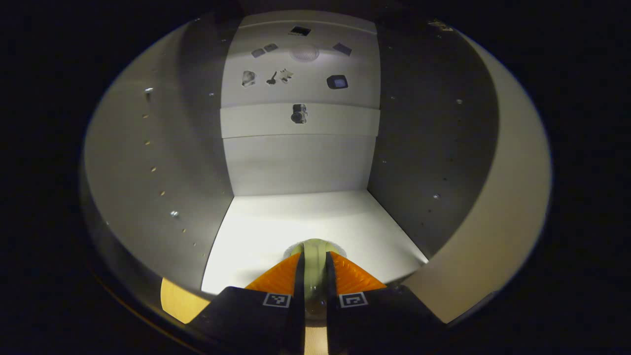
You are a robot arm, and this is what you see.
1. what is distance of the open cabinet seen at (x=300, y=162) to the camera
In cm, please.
37.7 cm.
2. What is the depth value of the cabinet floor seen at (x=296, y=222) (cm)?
31.1 cm.
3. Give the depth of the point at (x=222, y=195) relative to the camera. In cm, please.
30.2 cm.
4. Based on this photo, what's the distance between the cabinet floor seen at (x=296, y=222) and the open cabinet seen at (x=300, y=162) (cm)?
15.9 cm.
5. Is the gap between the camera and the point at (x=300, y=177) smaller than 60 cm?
Yes.
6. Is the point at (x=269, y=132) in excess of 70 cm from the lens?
No.
